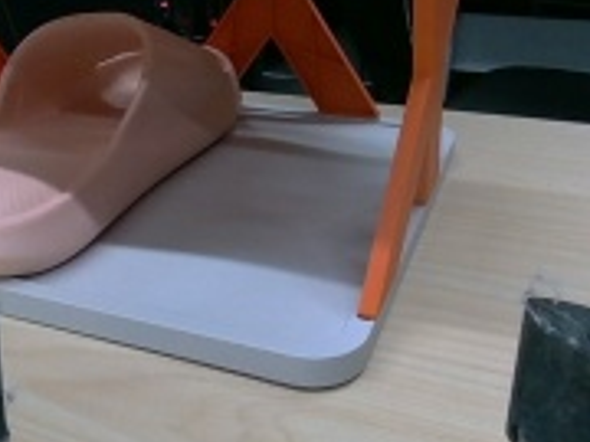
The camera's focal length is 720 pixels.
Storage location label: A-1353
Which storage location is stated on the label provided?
The stated storage location is A-1353.
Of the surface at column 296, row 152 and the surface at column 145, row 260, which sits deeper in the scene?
surface at column 296, row 152
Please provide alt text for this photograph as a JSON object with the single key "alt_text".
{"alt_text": "A pink slide sandal resting on a pale grey platform with orange supports, on a light wood-grain surface."}
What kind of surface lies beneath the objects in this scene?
The objects are on a light-coloured surface with a wood-grain appearance.
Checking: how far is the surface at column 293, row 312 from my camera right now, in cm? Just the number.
26.4
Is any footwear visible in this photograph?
Yes, there is.
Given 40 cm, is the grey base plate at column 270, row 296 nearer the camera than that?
yes
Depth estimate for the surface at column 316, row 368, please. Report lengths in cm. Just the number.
24.0
